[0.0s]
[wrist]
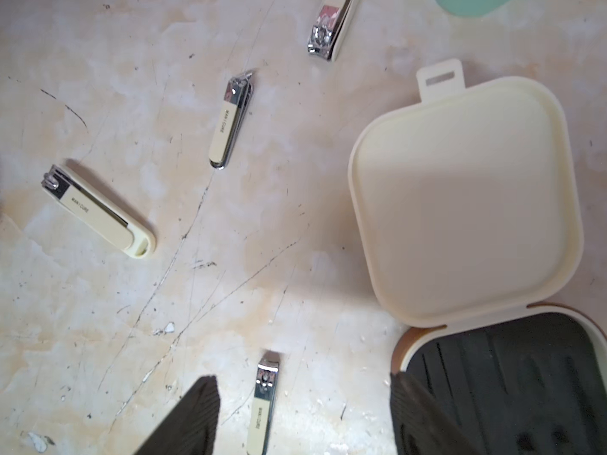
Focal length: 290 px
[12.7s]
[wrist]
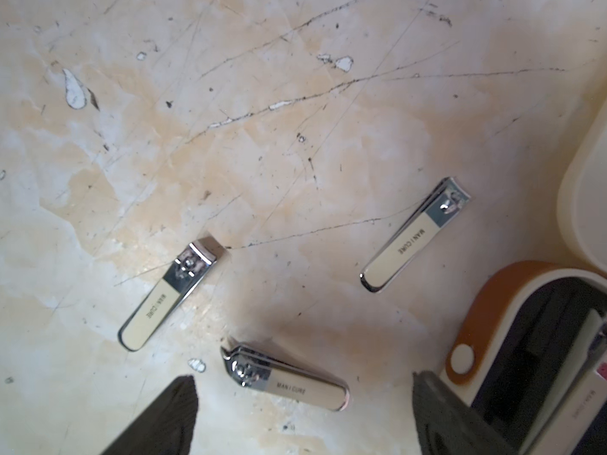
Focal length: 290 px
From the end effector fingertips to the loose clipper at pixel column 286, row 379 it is 3.8cm.
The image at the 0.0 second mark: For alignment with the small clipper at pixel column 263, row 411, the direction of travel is left.
